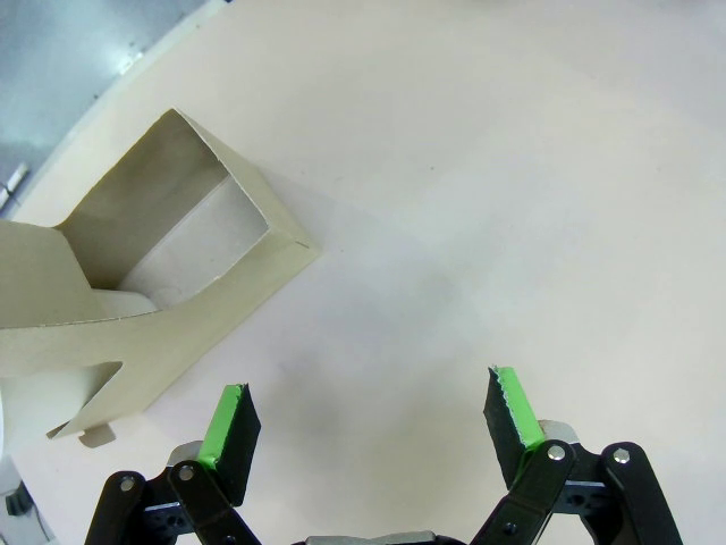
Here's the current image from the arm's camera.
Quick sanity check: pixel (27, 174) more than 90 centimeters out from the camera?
yes

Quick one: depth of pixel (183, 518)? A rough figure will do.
about 9 centimeters

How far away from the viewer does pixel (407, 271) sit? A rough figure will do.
about 24 centimeters

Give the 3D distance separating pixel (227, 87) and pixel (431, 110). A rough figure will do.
about 15 centimeters

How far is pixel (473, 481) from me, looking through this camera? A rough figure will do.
about 23 centimeters

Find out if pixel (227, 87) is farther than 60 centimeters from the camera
no

